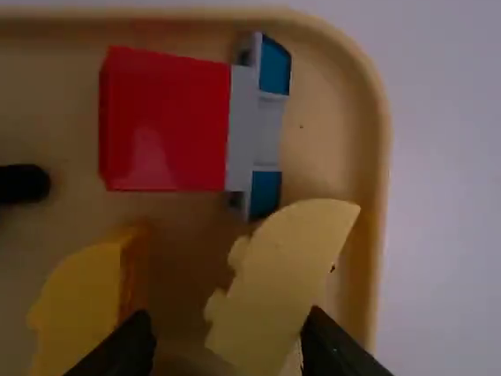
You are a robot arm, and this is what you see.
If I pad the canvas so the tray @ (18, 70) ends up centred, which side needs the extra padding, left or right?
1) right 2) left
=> 2) left
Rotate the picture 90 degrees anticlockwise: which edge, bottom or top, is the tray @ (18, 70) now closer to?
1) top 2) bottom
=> 2) bottom
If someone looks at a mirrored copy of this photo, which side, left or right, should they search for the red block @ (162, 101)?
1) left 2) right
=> 2) right
